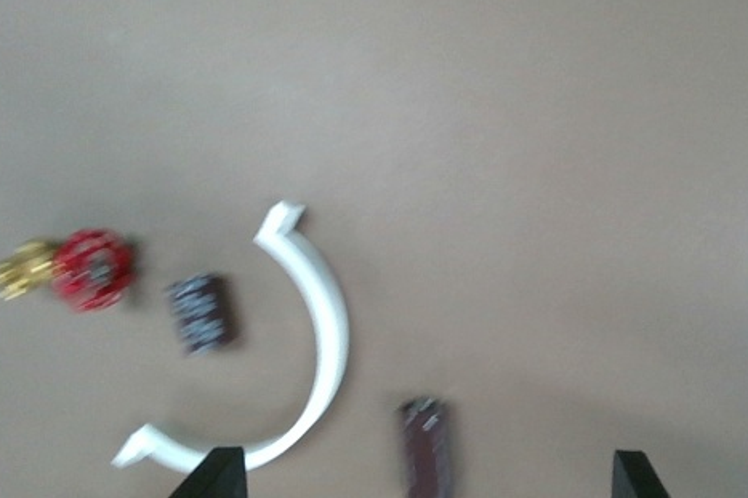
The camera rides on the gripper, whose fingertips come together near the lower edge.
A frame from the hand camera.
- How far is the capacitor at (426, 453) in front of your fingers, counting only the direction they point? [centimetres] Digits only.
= 20.4
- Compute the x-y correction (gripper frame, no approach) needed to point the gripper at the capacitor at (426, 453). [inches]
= left by 0.6 and down by 3.2
